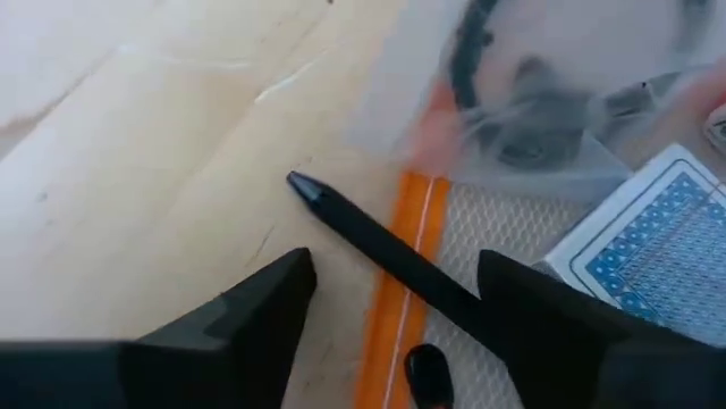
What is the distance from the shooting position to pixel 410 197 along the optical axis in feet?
0.36

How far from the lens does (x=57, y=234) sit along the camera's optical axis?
9.8 centimetres

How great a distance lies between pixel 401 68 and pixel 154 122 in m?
0.08

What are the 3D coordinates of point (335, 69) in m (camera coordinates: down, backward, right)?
(-0.044, -0.117, -0.008)

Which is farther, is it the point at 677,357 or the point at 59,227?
the point at 59,227

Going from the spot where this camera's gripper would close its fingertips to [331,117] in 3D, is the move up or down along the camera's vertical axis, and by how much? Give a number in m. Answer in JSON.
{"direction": "up", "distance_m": 0.045}

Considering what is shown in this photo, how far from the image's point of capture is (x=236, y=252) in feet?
0.32

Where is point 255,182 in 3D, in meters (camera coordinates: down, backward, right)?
(-0.007, -0.103, -0.030)

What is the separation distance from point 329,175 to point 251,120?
0.03 m

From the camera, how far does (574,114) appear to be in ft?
0.38

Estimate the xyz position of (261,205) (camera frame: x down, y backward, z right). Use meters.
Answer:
(0.000, -0.102, -0.028)

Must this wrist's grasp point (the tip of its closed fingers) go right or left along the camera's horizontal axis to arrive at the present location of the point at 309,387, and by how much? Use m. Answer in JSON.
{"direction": "left", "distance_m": 0.024}

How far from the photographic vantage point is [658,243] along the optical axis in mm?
103

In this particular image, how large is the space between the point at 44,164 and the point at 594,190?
0.16 meters

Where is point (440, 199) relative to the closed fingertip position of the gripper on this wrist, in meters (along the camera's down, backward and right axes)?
(-0.020, -0.002, 0.014)

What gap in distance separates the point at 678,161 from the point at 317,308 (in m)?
0.12

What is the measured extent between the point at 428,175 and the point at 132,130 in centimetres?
8.9

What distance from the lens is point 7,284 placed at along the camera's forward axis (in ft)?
0.31

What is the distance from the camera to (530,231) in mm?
111

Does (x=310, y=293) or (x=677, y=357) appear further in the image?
(x=310, y=293)

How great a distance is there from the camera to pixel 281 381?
0.08 meters

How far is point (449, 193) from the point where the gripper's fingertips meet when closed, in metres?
0.03

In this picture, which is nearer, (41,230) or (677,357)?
(677,357)

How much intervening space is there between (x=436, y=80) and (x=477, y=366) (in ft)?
0.28

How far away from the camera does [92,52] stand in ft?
0.36
